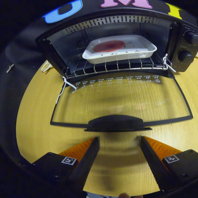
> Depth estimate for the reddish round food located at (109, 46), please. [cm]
17.6 centimetres or so.
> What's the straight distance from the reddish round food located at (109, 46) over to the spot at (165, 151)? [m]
About 0.247 metres, straight-line.
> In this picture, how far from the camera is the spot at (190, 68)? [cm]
Estimated at 16.0 centimetres.
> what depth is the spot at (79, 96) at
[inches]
It's 8.5 inches away.
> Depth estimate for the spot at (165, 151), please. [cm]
Maybe 6.7 centimetres.
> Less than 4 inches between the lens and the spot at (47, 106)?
No
